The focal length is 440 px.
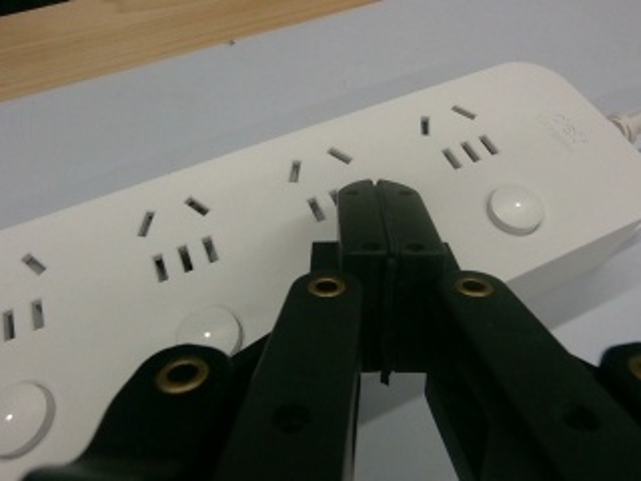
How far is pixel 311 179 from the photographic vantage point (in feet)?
0.400

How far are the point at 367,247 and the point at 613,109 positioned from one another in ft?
0.514

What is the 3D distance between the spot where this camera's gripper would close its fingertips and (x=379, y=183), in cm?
1.8

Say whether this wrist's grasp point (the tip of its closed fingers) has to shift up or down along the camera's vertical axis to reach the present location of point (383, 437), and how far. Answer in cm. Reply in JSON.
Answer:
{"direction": "down", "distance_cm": 5.2}

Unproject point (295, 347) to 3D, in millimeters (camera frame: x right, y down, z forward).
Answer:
(-4, 16, 63)

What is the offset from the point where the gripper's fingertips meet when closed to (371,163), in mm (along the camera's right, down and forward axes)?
(-2, -24, 13)

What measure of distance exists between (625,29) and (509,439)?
0.231 meters

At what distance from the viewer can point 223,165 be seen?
0.126 metres

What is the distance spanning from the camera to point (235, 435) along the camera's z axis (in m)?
0.050

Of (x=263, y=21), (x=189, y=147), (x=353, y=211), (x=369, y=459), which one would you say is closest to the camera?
(x=353, y=211)

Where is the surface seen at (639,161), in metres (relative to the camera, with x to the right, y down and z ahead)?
(0.092, -0.023, 0.118)

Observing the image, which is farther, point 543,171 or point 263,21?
point 263,21

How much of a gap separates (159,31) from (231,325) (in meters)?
0.206

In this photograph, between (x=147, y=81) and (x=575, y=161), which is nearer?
(x=575, y=161)

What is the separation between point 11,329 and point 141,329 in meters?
0.032

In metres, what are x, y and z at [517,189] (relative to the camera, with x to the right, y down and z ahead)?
(0.054, -0.014, 0.115)

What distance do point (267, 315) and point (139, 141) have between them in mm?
111

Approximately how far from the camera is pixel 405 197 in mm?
98

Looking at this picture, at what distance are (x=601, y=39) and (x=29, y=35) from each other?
11.63 inches

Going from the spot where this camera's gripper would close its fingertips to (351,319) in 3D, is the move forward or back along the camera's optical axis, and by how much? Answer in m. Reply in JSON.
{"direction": "back", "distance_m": 0.042}

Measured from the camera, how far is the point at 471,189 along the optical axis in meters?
0.117

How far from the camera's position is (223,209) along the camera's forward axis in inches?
4.64

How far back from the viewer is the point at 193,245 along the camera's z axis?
0.113 m

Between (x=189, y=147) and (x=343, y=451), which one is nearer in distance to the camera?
(x=343, y=451)

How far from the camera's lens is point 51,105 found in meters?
0.188

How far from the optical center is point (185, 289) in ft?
0.350

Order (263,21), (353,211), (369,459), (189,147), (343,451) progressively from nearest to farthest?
(343,451), (353,211), (369,459), (189,147), (263,21)
